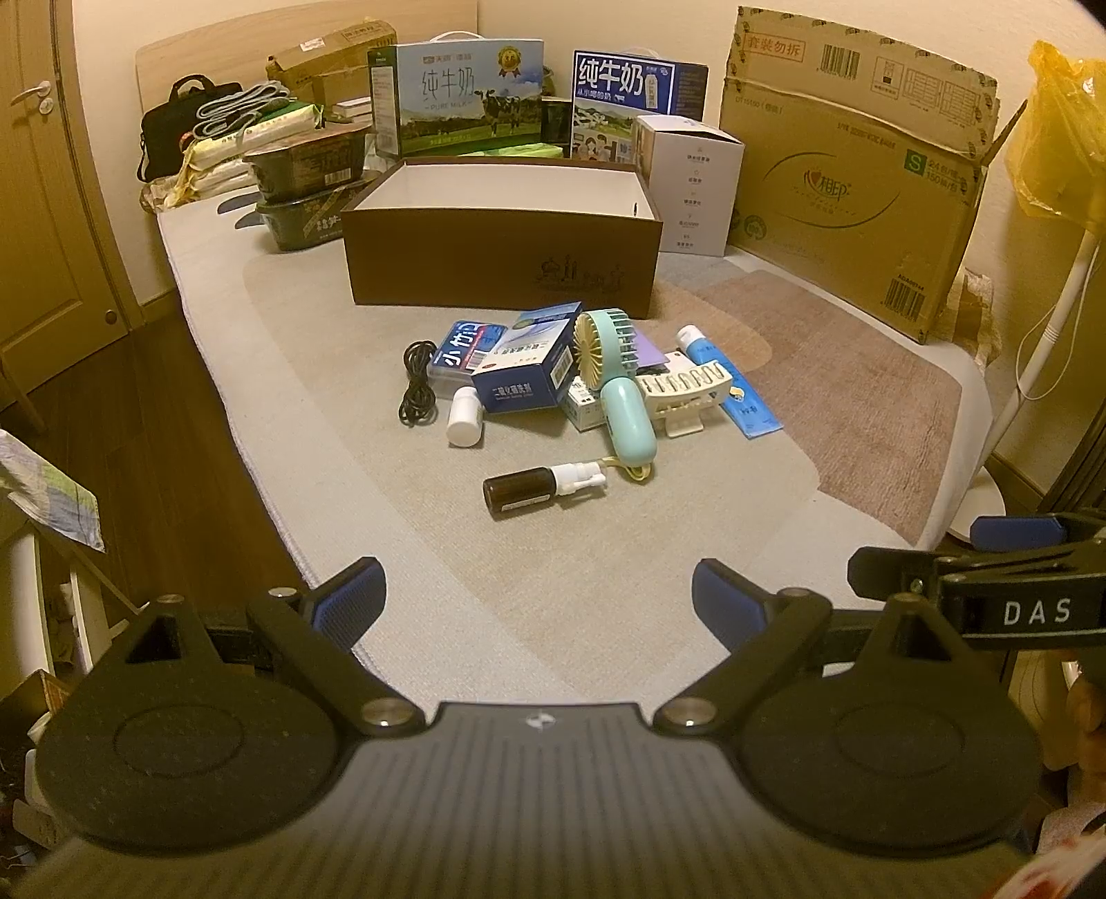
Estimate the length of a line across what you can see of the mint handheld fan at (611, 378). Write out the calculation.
True span ≈ 12.1 cm
Endpoints: (598, 310), (630, 468)
Apparent span = sqrt((630 - 598)^2 + (468 - 310)^2) = 161 px
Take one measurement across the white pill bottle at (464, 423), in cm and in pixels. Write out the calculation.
True span ≈ 5.1 cm
Endpoints: (461, 447), (470, 386)
Apparent span = sqrt((470 - 461)^2 + (447 - 386)^2) = 62 px
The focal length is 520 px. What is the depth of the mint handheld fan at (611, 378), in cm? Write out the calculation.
Distance from the camera = focal length * true span / apparent span = 520 * 12.1 / 161 = 39.1 cm
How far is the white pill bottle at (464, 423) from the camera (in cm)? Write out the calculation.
Distance from the camera = focal length * true span / apparent span = 520 * 5.1 / 62 = 42.8 cm
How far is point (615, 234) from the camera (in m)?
0.485
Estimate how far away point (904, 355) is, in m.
0.538
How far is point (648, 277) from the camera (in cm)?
51.7
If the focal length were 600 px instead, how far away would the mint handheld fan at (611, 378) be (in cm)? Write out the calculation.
Distance from the camera = focal length * true span / apparent span = 600 * 12.1 / 161 = 45.1 cm
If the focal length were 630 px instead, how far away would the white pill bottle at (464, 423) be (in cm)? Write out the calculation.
Distance from the camera = focal length * true span / apparent span = 630 * 5.1 / 62 = 51.8 cm
